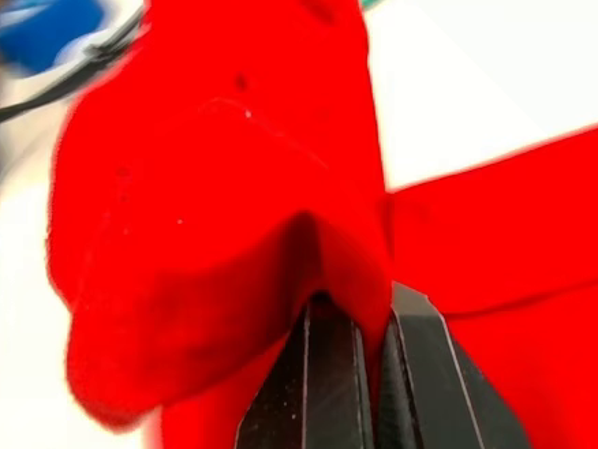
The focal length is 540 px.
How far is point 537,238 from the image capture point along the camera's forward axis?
7.26 inches

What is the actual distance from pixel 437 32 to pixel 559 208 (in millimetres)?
154

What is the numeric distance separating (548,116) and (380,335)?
0.622 ft

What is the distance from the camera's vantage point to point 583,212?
18.4 cm

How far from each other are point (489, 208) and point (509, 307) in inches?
1.70

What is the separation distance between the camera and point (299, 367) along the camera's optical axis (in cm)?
6.6

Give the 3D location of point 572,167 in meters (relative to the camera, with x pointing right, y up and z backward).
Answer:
(0.103, 0.022, -0.195)

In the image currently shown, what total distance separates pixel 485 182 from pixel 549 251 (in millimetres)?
39

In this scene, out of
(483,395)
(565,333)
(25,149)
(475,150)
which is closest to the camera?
(483,395)

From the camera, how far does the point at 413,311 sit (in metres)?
0.072

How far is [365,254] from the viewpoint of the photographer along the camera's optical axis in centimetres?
7.5

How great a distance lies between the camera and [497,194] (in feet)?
0.659

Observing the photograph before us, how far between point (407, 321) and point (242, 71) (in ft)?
0.311

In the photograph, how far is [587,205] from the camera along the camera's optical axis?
7.27 inches

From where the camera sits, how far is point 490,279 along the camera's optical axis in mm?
181

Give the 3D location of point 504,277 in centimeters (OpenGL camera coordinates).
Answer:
(7.1, -1.8, -18.0)

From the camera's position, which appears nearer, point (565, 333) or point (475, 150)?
point (565, 333)

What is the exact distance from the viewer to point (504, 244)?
7.40 inches

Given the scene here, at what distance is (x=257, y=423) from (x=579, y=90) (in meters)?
0.222

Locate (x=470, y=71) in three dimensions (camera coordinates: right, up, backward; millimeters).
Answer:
(86, 77, -266)

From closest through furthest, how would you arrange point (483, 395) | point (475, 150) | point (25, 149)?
point (483, 395)
point (475, 150)
point (25, 149)

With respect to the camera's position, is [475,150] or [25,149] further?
[25,149]

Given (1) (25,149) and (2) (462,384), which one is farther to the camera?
(1) (25,149)
